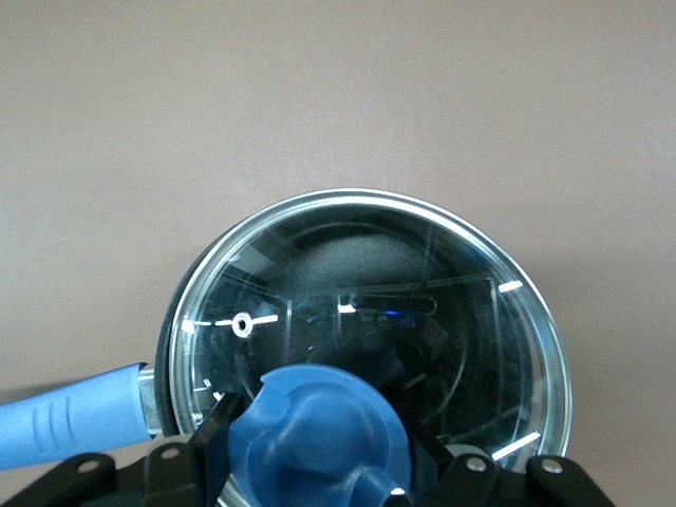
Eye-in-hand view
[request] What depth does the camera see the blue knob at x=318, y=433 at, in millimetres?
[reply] about 128 mm
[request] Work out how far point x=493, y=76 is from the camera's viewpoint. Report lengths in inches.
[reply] about 9.9 in
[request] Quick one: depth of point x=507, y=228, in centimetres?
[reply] about 25.5 cm
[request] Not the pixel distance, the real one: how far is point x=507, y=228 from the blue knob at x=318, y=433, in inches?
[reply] about 7.2 in
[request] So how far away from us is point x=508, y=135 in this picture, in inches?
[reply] about 9.9 in
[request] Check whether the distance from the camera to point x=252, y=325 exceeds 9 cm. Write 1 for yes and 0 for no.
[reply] 1
